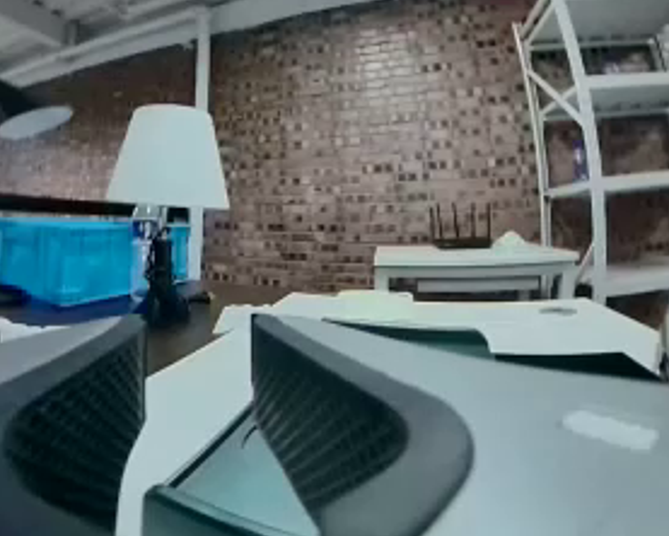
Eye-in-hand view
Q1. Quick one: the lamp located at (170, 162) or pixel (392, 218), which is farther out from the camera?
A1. pixel (392, 218)

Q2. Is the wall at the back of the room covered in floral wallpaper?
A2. No, the wall at the back is made of brick.

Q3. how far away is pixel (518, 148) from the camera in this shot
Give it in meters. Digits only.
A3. 2.04

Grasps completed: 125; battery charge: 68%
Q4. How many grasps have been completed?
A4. 125 grasps have been completed.

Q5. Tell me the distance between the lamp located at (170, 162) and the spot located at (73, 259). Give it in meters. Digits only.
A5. 0.26

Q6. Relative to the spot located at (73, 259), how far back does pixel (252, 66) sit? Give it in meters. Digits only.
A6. 1.71

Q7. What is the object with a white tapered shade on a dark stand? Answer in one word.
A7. Lamp

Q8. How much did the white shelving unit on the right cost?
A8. I can't tell from the photo what the shelving unit cost.

